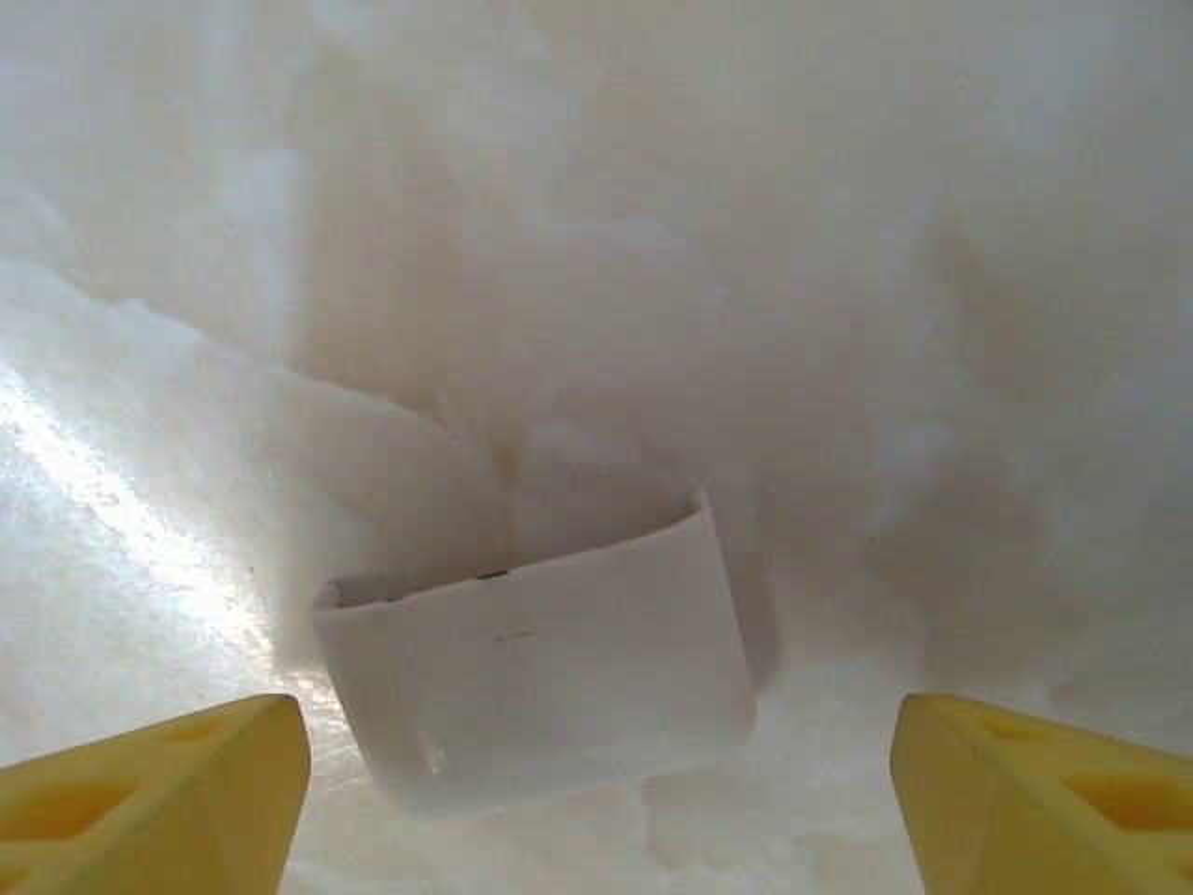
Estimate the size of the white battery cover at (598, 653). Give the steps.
True span ≈ 5.3 cm
Edge pixels: (344, 712), (737, 621)
Apparent span = √((737 − 344)² + (712 − 621)²) = 403 px
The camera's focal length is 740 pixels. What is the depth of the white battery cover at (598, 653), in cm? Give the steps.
Depth = focal length × true span / apparent span = 740 × 5.3 / 403 = 9.7 cm
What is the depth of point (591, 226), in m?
0.089
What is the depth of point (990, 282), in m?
0.092
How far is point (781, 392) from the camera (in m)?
0.095
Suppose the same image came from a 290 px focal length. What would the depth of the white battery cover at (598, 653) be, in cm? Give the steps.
Depth = focal length × true span / apparent span = 290 × 5.3 / 403 = 3.8 cm
